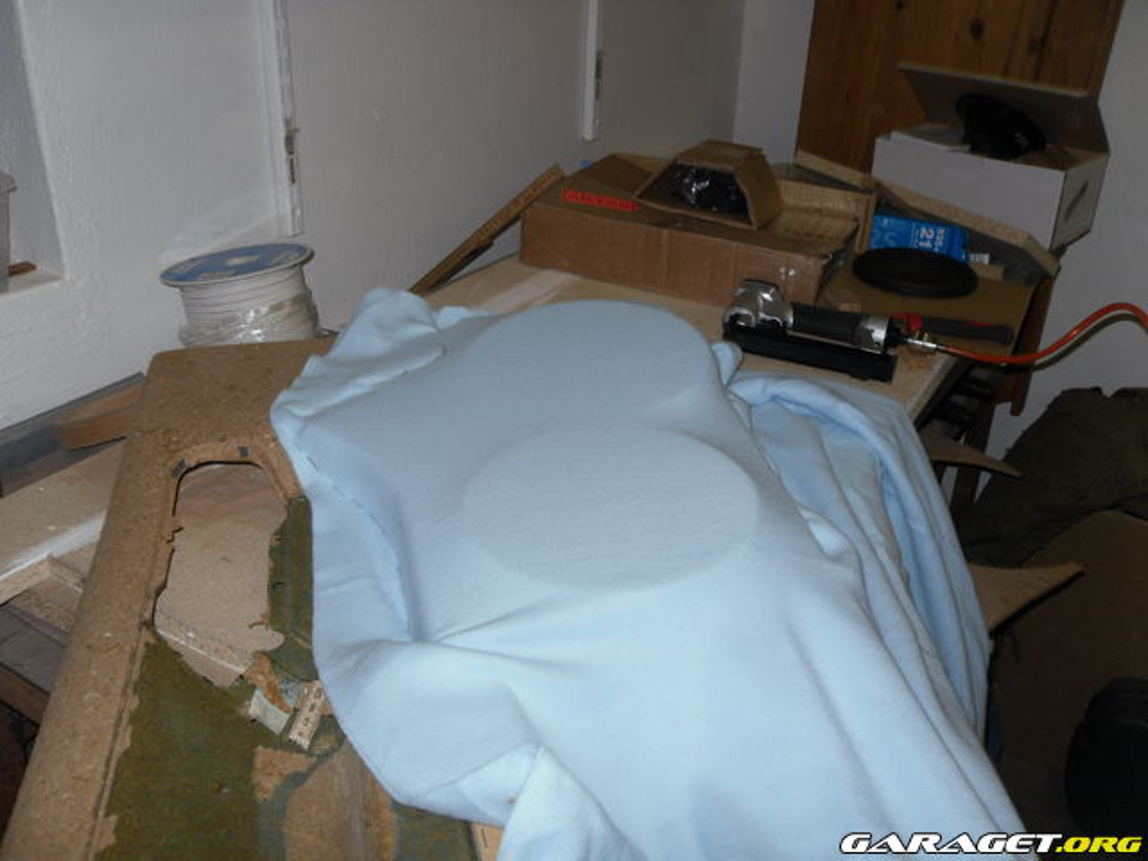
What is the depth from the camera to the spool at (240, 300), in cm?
128.9
